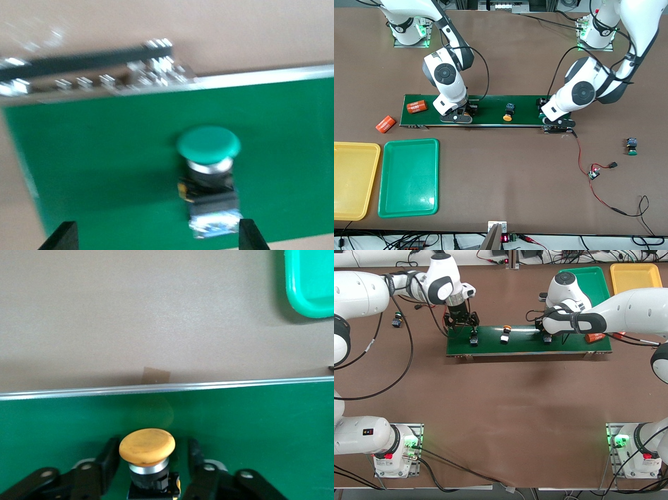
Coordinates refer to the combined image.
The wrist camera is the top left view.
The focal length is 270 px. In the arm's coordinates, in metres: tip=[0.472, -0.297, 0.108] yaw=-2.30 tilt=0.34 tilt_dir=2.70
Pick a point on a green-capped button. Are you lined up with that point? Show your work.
Green-capped button: at (208, 152)
Going straight down, the gripper lands at: (157, 181)
Error right in the image ~ 0.036 m
Error up in the image ~ 0.030 m
Image right, in the arm's axes = (cos(yaw), sin(yaw)) = (cos(-2.30), sin(-2.30)) = (-0.666, -0.746)
Image up, in the arm's axes = (-sin(yaw), cos(yaw)) = (0.746, -0.666)
Move = error right * image right + error up * image up = 0.036 * (-0.666, -0.746) + 0.030 * (0.746, -0.666) = (-0.002, -0.047) m
Goal = tip + move = (0.472, -0.297) + (-0.002, -0.047) = (0.470, -0.344) m
Length of the move = sqrt((-0.002)**2 + (-0.047)**2) = 0.047 m
Lined up (within 0.02 m)? 0.047 >= 0.02, so no
